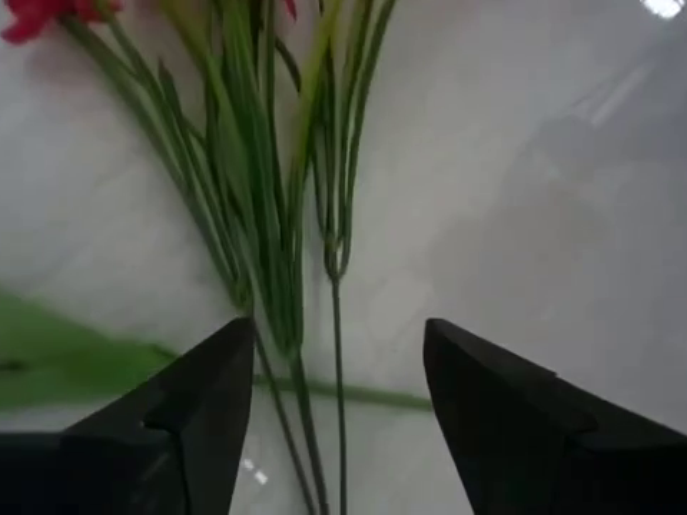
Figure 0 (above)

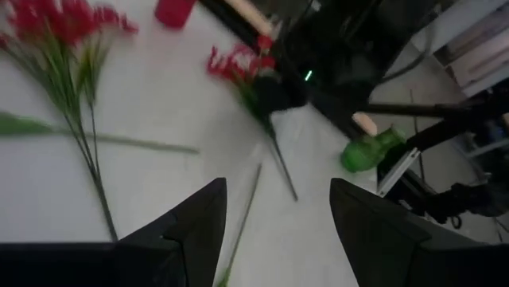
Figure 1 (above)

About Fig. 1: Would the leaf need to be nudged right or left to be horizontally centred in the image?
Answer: Right.
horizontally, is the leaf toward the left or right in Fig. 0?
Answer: Left.
